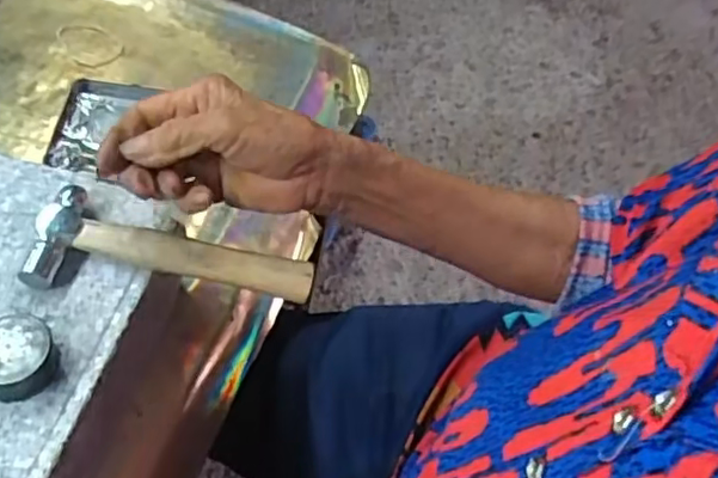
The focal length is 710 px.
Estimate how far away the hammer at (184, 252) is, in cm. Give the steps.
Edge pixels: (30, 252), (314, 268)
Actual span parallel to the image plane ≈ 15.5 cm
Span in pixels = √((314 − 30)² + (268 − 252)²) = 284 px
Distance = focal length × actual span / span in pixels = 710 × 15.5 / 284 = 38.8 cm
